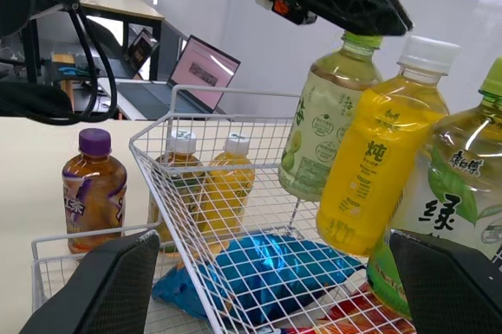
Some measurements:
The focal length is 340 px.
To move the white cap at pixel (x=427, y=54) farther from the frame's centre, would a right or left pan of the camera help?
Left

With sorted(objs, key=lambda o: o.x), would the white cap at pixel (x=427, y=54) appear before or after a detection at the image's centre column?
After

